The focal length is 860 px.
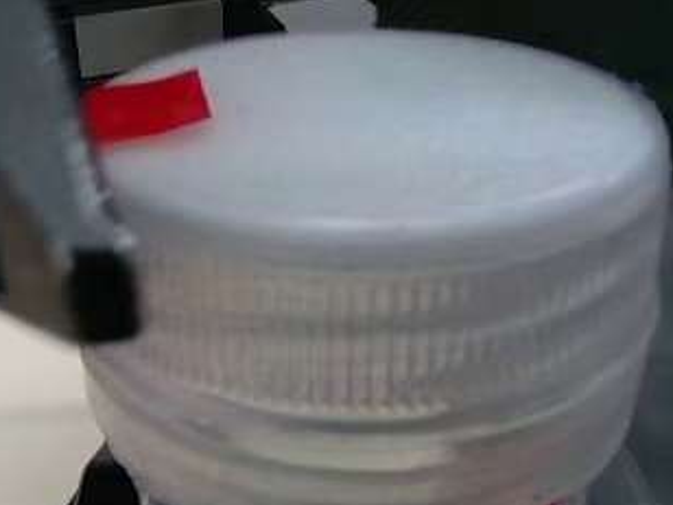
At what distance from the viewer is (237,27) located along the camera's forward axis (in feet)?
0.347

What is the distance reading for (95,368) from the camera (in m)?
0.056

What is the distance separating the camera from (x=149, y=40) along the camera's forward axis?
104 mm

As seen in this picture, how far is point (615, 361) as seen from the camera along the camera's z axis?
0.056 meters
